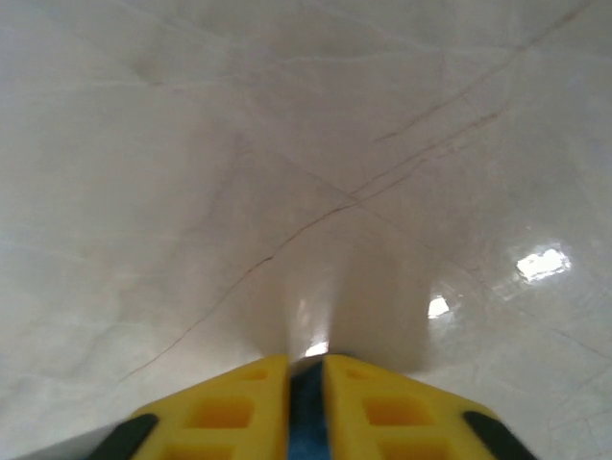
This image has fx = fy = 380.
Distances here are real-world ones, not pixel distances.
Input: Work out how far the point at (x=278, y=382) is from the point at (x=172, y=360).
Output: Roughly 0.039 m.
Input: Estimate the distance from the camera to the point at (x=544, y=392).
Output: Maybe 0.089 m.
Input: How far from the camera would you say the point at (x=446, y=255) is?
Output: 0.078 m, roughly.
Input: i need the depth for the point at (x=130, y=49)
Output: It's 0.068 m away.
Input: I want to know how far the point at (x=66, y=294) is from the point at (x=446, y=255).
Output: That's roughly 0.092 m.
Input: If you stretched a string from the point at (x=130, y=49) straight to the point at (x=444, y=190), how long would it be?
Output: Around 0.064 m, point to point.
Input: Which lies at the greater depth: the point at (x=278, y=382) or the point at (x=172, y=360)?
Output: The point at (x=172, y=360) is the more distant one.
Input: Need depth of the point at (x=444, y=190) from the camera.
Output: Depth: 0.072 m.
